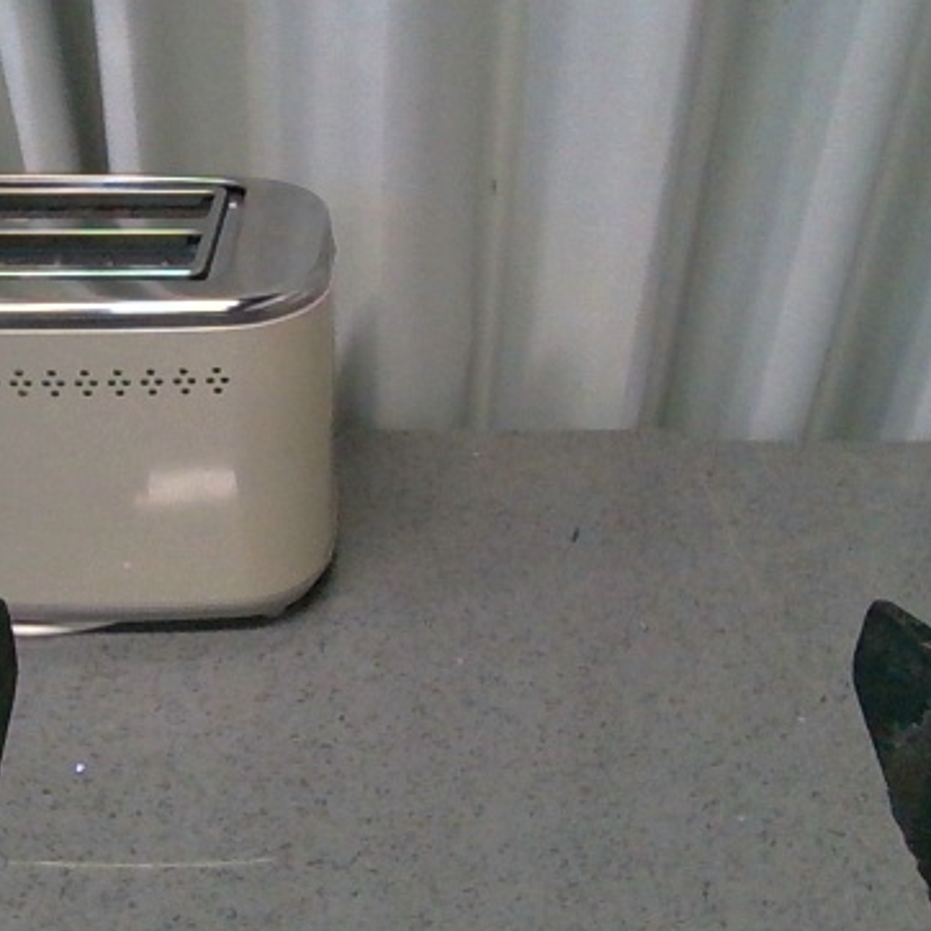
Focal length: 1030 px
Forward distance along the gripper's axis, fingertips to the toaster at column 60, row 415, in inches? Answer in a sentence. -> The forward distance from the fingertips along the gripper's pointing direction to the toaster at column 60, row 415 is 11.3 in.
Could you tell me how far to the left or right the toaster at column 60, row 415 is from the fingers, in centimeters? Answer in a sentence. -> To line the gripper up with the toaster at column 60, row 415, it needs to move 12.0 cm left.
